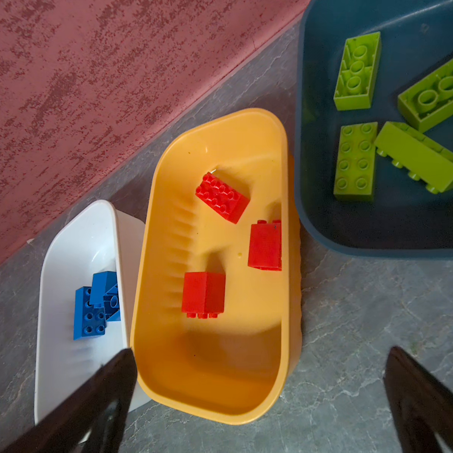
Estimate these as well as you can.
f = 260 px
**Question:** Sideways, where's the lime green brick located at column 355, row 161 compared to the fingertips in centimetres? Roughly is fine. Return JSON. Positive means right.
**Answer:** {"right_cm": 9}

**Question:** My camera shows the lime green brick located at column 355, row 161; should I move up or down in this frame to point straight at it? Return JSON.
**Answer:** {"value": "up"}

**Question:** Moving forward 38 centimeters along where it's aimed, does the hand stay short of the lime green brick located at column 355, row 161? Return JSON.
**Answer:** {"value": false}

